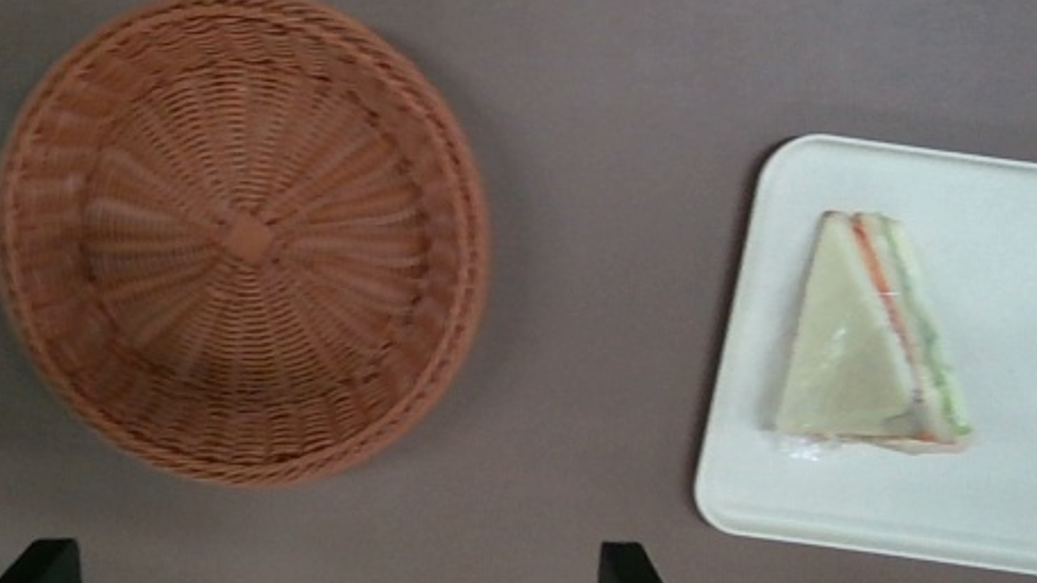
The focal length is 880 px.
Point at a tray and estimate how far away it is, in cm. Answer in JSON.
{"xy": [1024, 243], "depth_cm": 54.0}
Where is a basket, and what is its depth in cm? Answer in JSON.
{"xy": [241, 214], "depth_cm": 54.9}
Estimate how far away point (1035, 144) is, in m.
0.53
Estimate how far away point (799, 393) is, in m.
0.56
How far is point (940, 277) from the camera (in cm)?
54.7
